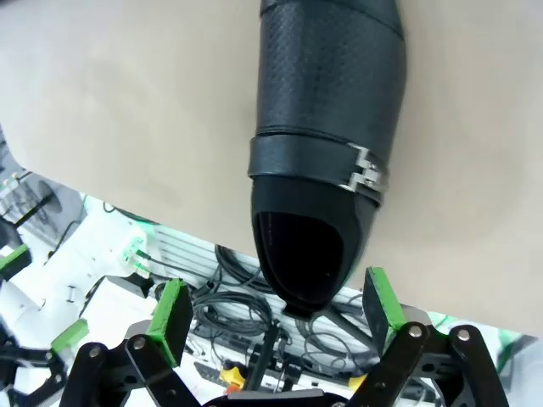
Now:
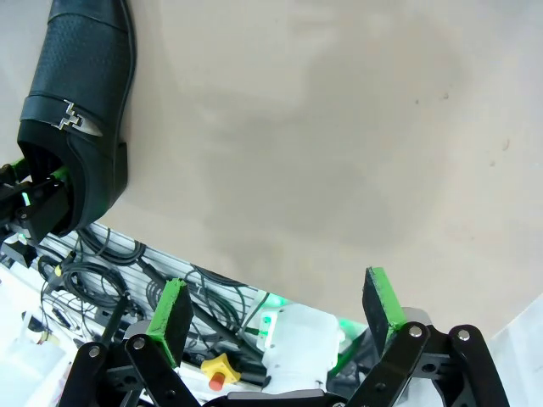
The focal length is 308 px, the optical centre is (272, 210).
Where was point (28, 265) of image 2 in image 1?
[145, 295]
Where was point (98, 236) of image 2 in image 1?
[245, 264]
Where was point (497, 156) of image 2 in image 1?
out of view
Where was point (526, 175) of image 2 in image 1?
out of view
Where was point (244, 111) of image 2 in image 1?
[530, 152]
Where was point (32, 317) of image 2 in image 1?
hidden
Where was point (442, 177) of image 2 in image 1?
out of view
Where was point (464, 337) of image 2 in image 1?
on the gripper
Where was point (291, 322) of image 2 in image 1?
hidden
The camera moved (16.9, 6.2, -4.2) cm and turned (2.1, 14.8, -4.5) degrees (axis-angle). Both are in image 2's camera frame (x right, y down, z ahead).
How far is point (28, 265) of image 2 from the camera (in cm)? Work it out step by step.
Match in image 1: (145, 295)
Lens distortion: too large to triangulate
Depth ≈ 69.2 cm
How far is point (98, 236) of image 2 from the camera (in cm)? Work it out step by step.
Match in image 1: (245, 264)
Lens distortion: too large to triangulate
Depth ≈ 60.9 cm
